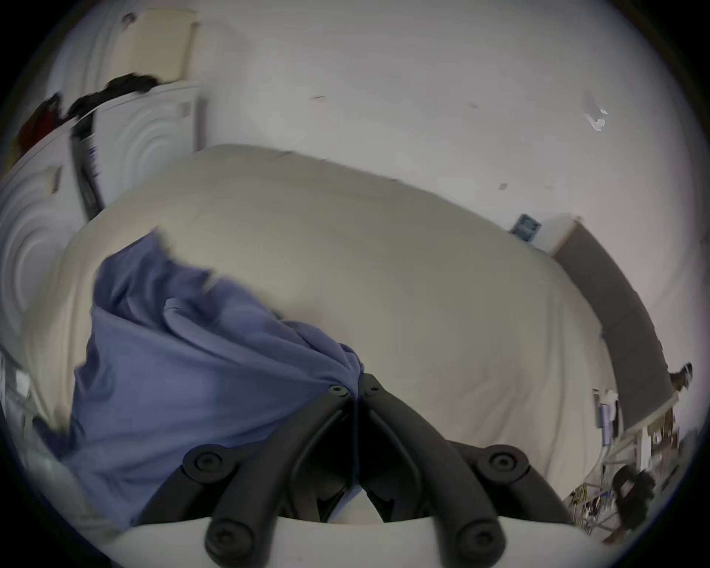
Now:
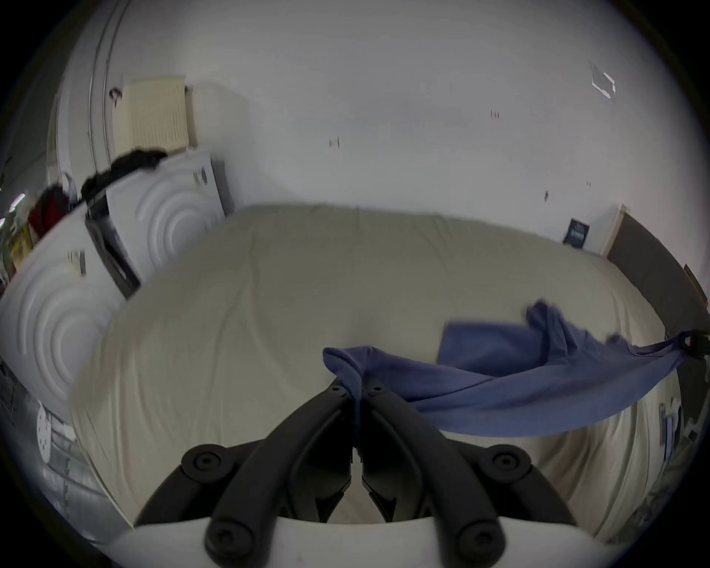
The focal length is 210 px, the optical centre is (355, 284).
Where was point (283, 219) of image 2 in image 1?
[250, 159]
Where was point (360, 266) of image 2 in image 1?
[305, 207]
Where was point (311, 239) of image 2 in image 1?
[269, 179]
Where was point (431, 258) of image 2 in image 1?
[372, 214]
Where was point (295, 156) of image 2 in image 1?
[277, 105]
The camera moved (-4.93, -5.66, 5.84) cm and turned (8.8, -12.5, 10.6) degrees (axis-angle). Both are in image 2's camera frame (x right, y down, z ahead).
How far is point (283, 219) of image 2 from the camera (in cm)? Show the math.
In image 1: (250, 159)
Lens distortion: too large to triangulate
Estimated depth ~ 69.3 cm
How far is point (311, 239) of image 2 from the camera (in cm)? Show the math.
In image 1: (269, 179)
Lens distortion: too large to triangulate
Estimated depth ~ 56.8 cm
